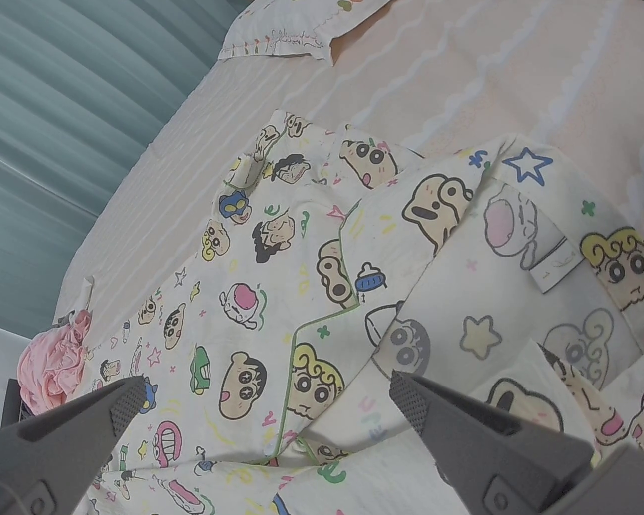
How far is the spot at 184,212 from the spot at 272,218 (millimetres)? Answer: Looks like 225 millimetres.
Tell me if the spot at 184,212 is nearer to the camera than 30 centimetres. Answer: no
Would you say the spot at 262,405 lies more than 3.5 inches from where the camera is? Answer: yes
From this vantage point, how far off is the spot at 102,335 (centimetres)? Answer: Roughly 37.6 centimetres.
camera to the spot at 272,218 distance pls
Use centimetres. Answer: About 23.9 centimetres.
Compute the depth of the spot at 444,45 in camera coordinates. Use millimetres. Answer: The depth is 224 millimetres.
